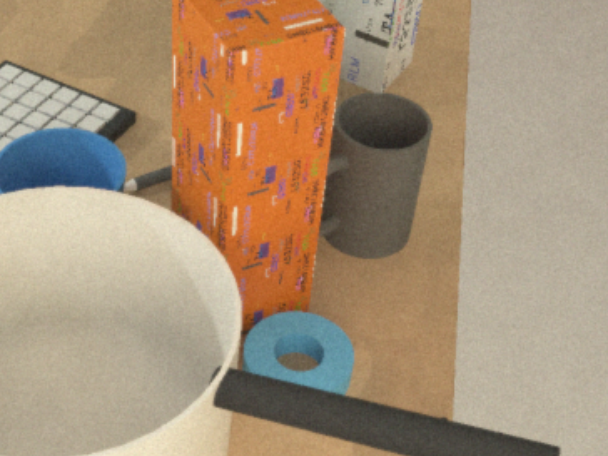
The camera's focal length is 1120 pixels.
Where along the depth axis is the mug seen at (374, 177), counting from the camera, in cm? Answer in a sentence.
That's 75.3 centimeters.
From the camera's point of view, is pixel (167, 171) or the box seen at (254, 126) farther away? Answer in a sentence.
Pixel (167, 171) is the more distant one.
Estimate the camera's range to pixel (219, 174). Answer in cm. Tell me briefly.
64.2 centimeters, roughly.
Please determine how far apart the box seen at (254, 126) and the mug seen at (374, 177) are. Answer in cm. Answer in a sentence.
They're about 15.4 centimeters apart.
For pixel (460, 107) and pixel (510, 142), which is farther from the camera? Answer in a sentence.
Pixel (510, 142) is more distant.
